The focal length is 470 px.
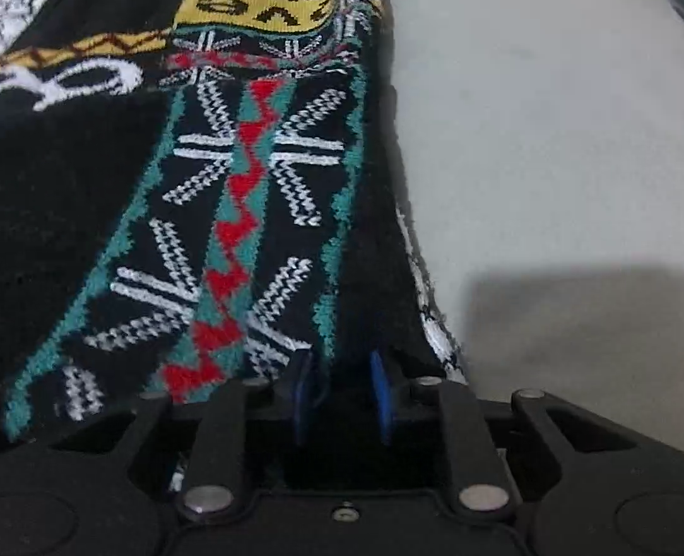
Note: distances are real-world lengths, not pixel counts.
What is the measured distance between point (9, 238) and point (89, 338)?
6.1 centimetres

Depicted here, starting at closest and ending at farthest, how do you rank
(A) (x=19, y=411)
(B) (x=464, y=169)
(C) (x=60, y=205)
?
(A) (x=19, y=411), (C) (x=60, y=205), (B) (x=464, y=169)

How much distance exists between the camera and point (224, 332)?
0.484 ft

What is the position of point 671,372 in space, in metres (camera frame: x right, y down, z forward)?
(0.118, 0.035, 0.136)

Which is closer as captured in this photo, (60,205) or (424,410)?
(424,410)

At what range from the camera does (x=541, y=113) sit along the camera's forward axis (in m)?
0.217

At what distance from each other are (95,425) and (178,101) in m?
0.160

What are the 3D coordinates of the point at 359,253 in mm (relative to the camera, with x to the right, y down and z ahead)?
(6, -8, 158)

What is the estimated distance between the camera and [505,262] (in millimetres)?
167

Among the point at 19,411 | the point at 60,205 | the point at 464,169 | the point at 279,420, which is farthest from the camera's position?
the point at 464,169

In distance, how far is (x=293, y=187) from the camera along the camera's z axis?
0.173 meters

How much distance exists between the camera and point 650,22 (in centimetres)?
27.1

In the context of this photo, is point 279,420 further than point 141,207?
No

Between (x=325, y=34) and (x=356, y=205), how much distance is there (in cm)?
17.2

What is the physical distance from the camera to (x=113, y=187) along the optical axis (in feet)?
0.566

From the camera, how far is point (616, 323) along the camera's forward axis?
14.8 cm

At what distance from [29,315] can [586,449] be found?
173 millimetres

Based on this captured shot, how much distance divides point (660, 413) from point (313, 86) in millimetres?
191

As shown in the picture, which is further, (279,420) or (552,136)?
(552,136)

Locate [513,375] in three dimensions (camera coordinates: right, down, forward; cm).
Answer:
(5.5, 3.2, 14.2)

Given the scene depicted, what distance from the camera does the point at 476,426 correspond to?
0.256 feet

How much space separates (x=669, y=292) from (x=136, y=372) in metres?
0.198

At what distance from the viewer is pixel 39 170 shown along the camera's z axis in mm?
169
